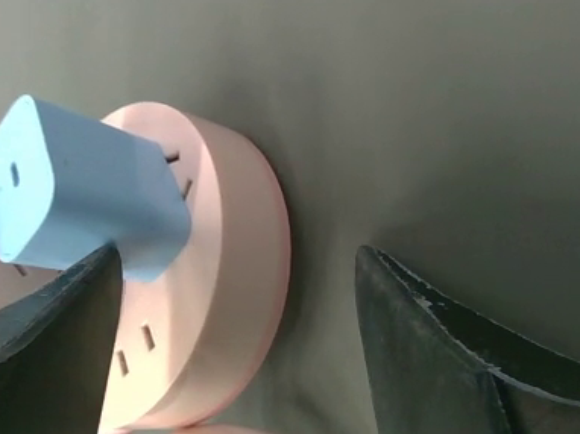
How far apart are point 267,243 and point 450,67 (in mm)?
65

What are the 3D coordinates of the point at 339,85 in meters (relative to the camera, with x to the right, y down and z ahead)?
(0.013, -0.036, 0.163)

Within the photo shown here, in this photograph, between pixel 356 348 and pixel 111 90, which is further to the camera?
pixel 111 90

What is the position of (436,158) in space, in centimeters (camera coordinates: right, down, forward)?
(3.3, -1.4, 13.8)

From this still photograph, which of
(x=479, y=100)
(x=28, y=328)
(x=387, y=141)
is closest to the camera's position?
(x=28, y=328)

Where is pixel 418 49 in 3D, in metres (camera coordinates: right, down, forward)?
(0.030, -0.040, 0.140)

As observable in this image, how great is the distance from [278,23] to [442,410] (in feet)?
0.433

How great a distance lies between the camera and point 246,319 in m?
0.157

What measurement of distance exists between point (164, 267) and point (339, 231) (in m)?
0.049

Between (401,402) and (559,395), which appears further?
(401,402)

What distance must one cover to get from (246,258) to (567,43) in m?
0.088

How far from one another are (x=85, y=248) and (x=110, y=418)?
0.057 meters

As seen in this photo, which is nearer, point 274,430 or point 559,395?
point 559,395

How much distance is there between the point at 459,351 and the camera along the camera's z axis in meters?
0.086

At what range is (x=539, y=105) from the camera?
0.384 ft

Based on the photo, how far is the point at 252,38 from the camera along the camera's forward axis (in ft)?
0.637

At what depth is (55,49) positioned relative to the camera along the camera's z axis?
0.379 meters

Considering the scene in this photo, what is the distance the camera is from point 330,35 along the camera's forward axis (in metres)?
0.164

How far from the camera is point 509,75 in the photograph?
0.122 m

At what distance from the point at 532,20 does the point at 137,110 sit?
0.396ft

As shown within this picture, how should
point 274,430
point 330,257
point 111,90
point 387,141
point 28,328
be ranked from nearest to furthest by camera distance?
point 28,328, point 387,141, point 330,257, point 274,430, point 111,90

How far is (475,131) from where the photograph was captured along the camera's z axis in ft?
0.423

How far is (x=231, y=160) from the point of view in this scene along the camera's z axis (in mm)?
164
